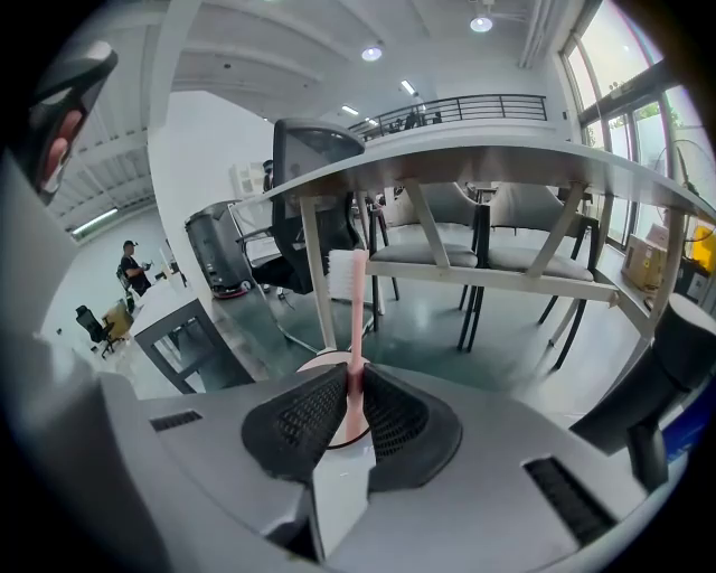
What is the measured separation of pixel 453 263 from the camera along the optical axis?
52.0cm

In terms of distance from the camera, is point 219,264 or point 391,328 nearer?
point 391,328

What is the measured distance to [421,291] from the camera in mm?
1234

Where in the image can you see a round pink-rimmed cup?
(316, 364)

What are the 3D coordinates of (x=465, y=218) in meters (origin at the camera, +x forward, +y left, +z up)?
(0.680, -0.504, 0.298)

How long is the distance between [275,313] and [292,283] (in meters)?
0.72

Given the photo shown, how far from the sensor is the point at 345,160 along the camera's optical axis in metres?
0.23

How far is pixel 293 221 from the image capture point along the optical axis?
556 millimetres

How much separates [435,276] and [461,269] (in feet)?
0.28

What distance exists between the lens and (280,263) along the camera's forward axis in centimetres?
78.1

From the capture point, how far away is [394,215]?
854 millimetres

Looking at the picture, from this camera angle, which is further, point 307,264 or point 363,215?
point 363,215

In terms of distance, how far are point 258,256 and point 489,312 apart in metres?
1.73

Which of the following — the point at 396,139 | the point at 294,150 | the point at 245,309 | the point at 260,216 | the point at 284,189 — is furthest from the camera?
the point at 396,139

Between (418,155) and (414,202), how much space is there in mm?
282

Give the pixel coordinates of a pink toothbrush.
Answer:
[356,318]

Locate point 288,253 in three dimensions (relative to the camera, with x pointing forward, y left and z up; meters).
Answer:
(0.568, 0.247, 0.104)

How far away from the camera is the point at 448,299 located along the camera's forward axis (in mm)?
1082

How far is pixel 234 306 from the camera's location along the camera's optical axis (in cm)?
145.8
